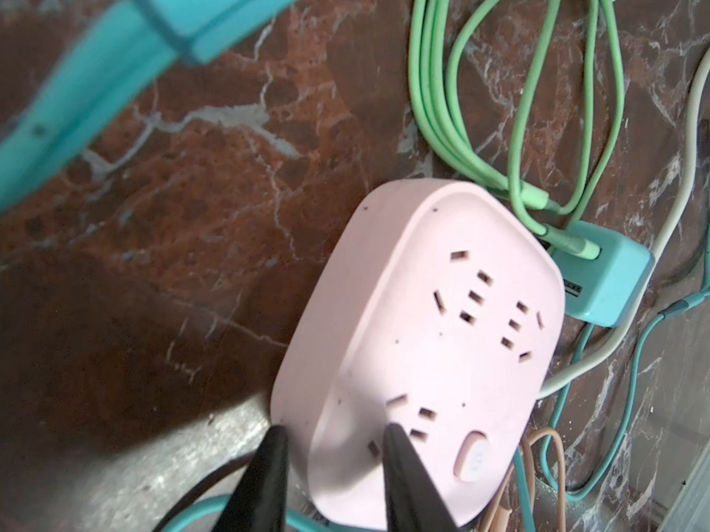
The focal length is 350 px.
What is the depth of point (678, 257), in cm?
28.5
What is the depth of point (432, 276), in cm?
9.6
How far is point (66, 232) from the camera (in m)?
0.078
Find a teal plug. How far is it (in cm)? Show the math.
Pixel: (603, 282)
Edges: (554, 252), (635, 296)
Span in pixels = sqrt((635 - 554)**2 + (296 - 252)**2) = 92 px
True span ~ 4.3 cm
Depth = focal length * true span / span in pixels = 350 * 4.3 / 92 = 16.4 cm
